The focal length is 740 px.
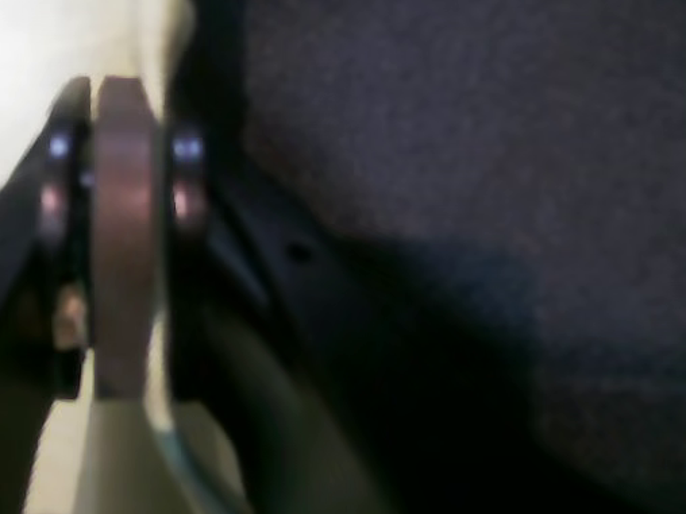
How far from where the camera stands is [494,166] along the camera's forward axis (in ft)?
0.434

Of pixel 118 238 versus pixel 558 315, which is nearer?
pixel 118 238

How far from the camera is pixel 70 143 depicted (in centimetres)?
9.2

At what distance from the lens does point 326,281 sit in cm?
8.2

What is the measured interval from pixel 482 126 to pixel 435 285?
0.090 ft

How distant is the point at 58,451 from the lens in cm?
12.5

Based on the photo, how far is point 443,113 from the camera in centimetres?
13.1

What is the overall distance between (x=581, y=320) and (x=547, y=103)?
0.035 metres

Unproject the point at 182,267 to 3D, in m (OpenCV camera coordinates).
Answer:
(-0.020, 0.002, 0.094)

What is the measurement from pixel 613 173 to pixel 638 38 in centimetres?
2.1

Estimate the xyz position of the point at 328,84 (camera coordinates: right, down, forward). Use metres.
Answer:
(-0.003, -0.030, 0.130)

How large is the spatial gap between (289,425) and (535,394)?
0.069 m

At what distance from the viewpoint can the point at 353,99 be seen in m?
0.130

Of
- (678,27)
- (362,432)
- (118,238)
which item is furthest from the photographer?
(678,27)

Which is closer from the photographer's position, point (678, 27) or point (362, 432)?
point (362, 432)

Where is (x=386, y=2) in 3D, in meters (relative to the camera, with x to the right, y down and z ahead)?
(0.007, -0.043, 0.129)

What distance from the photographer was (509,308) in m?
0.135

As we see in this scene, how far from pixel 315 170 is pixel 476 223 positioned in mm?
27

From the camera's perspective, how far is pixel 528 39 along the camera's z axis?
13.0 cm

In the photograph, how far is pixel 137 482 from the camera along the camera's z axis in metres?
0.126

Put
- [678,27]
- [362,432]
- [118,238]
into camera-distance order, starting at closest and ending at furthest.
[362,432] < [118,238] < [678,27]

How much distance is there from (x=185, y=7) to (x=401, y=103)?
4.0 cm
